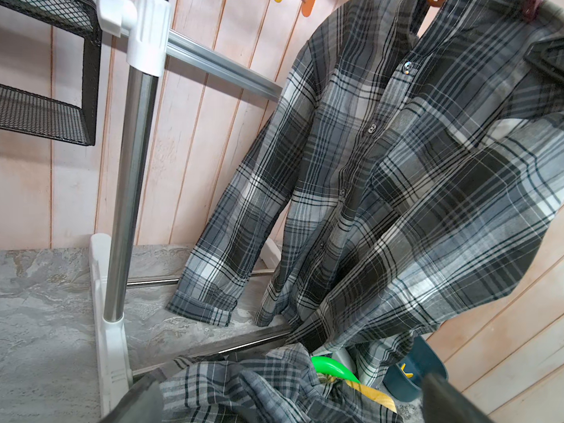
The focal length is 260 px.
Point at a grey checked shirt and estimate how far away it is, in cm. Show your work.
Pixel: (418, 149)
Edge pixels: (275, 111), (536, 251)
Size in pixels = √((536 − 275)² + (251 − 111)²) = 296 px
Real size ≈ 37.7 cm
Depth = focal length × real size / size in pixels = 260 × 37.7 / 296 = 33.1 cm
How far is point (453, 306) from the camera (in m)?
0.315
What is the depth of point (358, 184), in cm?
38.7
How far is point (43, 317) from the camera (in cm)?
37.9
